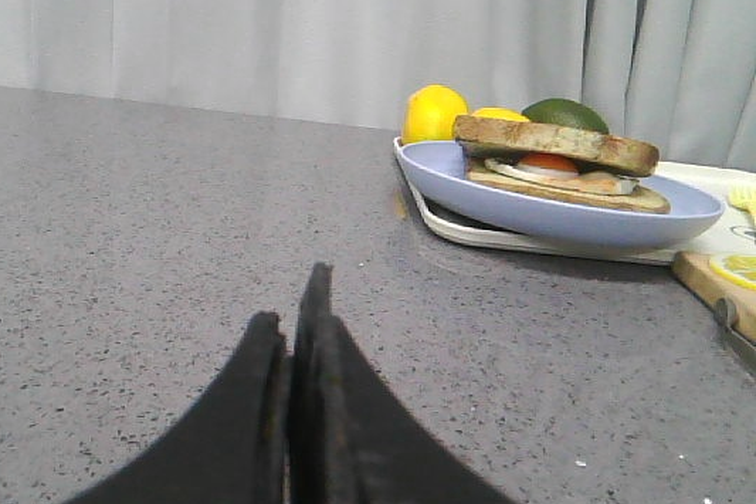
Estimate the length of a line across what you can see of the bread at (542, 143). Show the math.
Actual span ≈ 13.8 cm
Edges: (455, 133), (658, 158)
Span in pixels = √((658 − 455)² + (158 − 133)²) = 205 px
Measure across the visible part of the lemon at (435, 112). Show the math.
Actual span ≈ 5.6 cm
Edges: (406, 115), (467, 109)
Span in pixels = √((467 − 406)² + (115 − 109)²) = 61 px
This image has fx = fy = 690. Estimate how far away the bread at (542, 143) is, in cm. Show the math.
Depth = focal length × actual span / span in pixels = 690 × 13.8 / 205 = 46.4 cm
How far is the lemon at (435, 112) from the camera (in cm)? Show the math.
Depth = focal length × actual span / span in pixels = 690 × 5.6 / 61 = 63.3 cm
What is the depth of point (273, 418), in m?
0.093
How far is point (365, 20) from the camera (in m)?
0.751
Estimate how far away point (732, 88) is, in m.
0.776
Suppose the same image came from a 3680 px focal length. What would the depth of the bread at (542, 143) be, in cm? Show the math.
Depth = focal length × actual span / span in pixels = 3680 × 13.8 / 205 = 247.7 cm
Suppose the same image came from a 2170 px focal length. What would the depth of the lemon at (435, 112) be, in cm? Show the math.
Depth = focal length × actual span / span in pixels = 2170 × 5.6 / 61 = 199.2 cm
